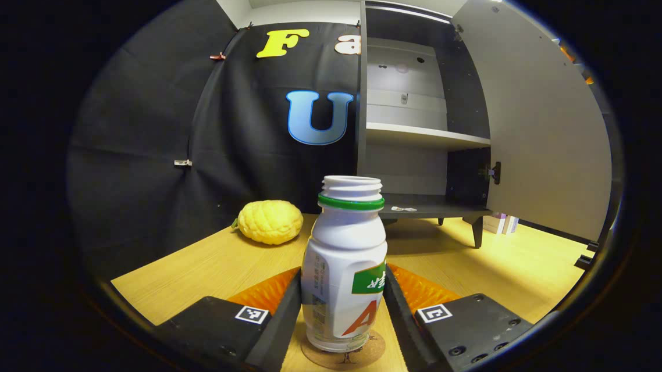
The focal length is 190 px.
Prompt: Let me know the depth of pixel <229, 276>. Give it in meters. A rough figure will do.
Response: 0.30 meters

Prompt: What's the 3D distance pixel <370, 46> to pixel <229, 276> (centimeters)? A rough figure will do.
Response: 104 centimeters

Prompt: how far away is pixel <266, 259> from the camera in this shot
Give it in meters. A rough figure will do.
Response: 0.40 meters

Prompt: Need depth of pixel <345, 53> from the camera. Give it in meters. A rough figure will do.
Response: 0.79 meters

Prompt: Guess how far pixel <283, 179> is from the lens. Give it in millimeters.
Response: 833 millimeters

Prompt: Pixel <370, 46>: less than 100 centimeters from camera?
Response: yes

